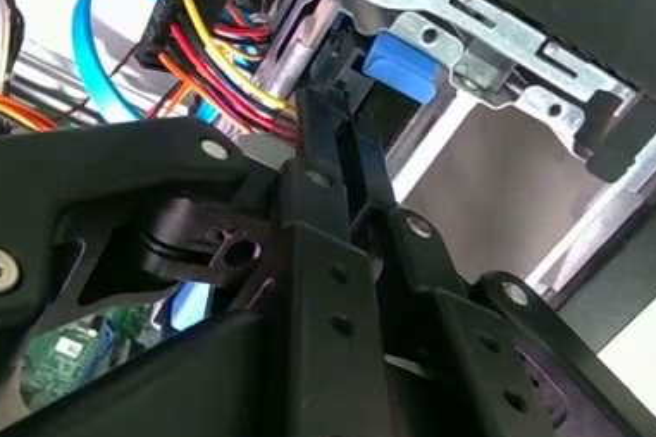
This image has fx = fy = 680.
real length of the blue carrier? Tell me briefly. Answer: Roughly 17 mm.
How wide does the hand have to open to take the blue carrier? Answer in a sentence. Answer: I'd estimate 10 mm.
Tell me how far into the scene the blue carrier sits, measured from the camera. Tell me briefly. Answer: Roughly 150 mm.
